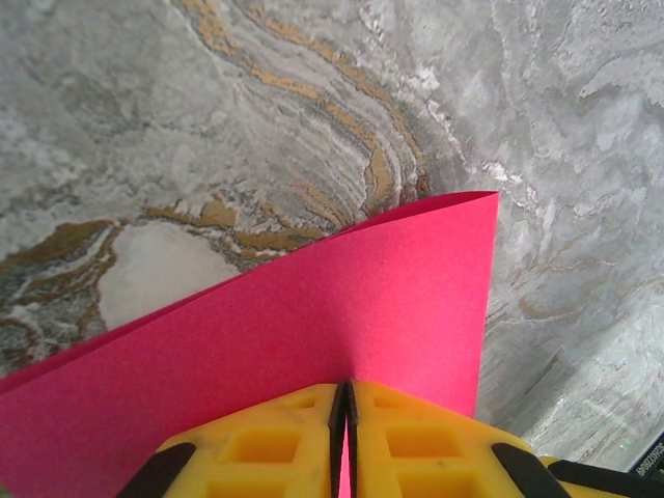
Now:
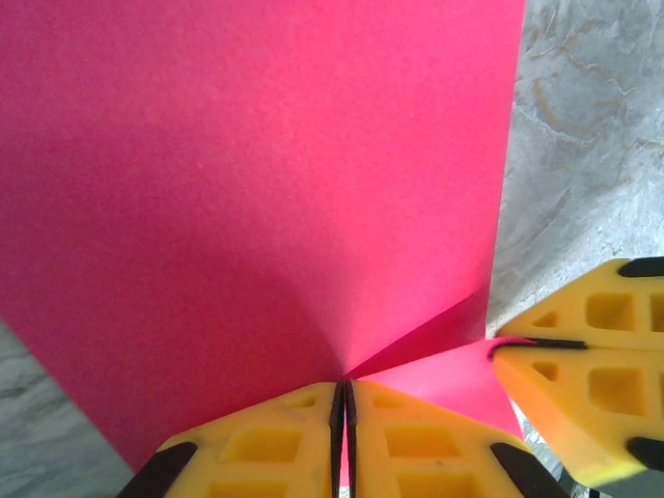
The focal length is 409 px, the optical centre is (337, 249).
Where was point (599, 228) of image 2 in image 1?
[597, 359]
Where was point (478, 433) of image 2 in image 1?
on the gripper
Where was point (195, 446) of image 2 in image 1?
on the gripper
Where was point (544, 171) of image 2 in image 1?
[534, 348]
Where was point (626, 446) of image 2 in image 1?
out of view
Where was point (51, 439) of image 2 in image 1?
out of view
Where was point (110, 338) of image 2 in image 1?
out of view
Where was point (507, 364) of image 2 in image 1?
out of view
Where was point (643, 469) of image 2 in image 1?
out of view
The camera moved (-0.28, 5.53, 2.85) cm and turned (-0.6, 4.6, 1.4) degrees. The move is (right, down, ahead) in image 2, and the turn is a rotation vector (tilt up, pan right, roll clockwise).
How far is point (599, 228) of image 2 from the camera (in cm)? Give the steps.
In image 1: (597, 359)
Lens distortion: small
With the camera's turn undone = (597, 359) rotated by (0.6, -4.6, -1.4) degrees = (555, 344)
Shift in y = 344 − 228 = 116 px
Pixels from centre = 344 − 249 = 95 px
Depth = (focal length × move down − pixels from centre × move ahead) / shift = (409 × 5.53 − 95 × 2.85) / 116 = (2261.77 − 270.75) / 116 = 1991.02 / 116 = 17.2 cm
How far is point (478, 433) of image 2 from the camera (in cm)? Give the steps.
In image 1: it moves with the camera, so can't triangulate
Estimated depth ≈ 6.5 cm
